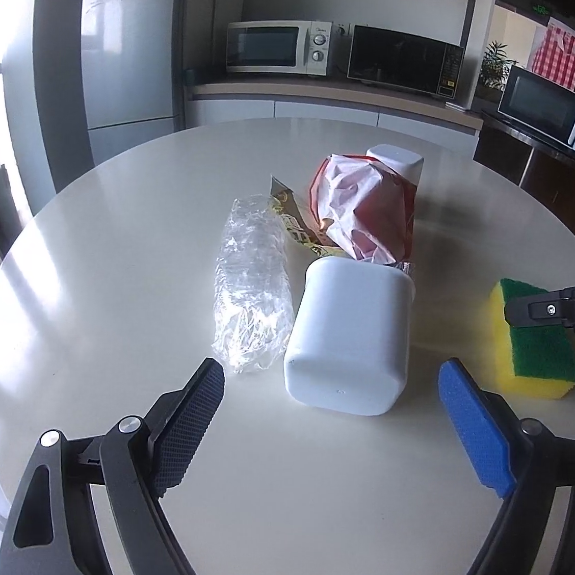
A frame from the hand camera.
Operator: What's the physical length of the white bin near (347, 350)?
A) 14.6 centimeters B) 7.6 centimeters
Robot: B
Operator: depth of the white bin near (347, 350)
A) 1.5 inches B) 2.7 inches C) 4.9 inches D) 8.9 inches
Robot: C
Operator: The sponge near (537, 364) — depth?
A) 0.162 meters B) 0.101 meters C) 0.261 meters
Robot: A
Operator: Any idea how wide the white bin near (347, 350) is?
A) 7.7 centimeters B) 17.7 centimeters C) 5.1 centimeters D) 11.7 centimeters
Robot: C
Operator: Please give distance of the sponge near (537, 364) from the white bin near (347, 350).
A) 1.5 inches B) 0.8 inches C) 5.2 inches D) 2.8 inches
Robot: C
